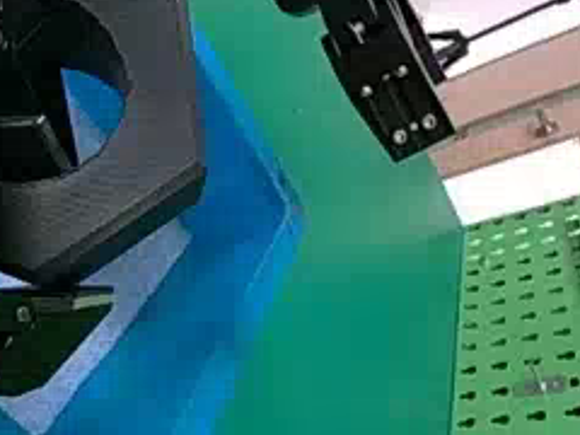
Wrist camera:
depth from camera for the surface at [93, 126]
Roughly 356mm.
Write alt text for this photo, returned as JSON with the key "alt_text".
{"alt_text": "Tilted close-up of black mechanical parts above a blue object on a green surface, with a green slotted board at the right."}
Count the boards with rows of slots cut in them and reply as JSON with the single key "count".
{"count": 1}
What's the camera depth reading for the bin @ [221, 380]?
It's about 246mm away.
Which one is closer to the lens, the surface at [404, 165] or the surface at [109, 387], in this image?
Closer: the surface at [109, 387]
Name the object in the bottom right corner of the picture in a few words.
green pegboard
